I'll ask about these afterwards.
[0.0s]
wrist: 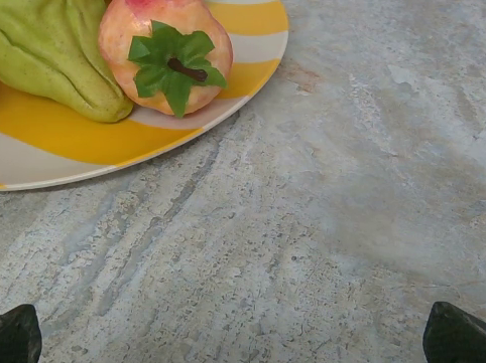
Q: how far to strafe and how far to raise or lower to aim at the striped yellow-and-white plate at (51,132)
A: left by 0.088 metres, up by 0.011 metres
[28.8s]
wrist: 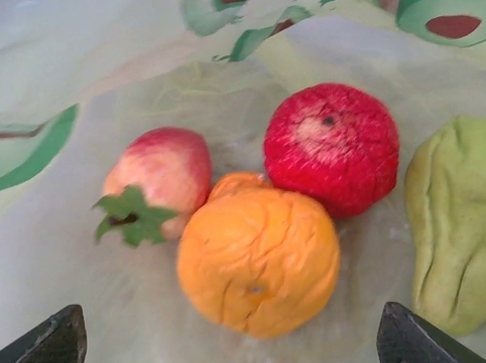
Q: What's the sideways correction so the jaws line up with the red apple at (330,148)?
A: right by 0.042 metres
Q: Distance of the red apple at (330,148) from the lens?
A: 0.167 metres
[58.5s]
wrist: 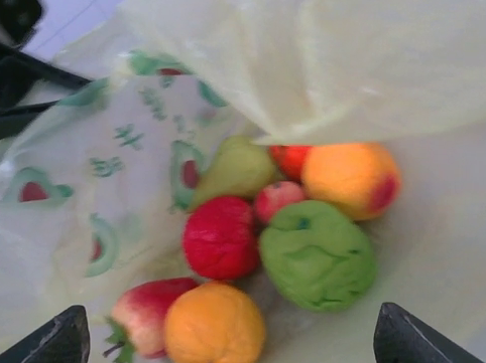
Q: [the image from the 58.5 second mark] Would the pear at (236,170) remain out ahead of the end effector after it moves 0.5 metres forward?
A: no
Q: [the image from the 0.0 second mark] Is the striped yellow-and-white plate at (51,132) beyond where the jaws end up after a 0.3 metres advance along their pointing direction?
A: no
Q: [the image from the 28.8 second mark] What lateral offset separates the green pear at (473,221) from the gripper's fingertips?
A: right by 0.094 metres
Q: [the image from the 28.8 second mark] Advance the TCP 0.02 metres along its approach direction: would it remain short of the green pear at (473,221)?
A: yes
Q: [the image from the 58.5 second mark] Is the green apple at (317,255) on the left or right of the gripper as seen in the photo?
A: right
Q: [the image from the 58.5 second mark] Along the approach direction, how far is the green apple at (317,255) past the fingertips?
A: 0.130 metres
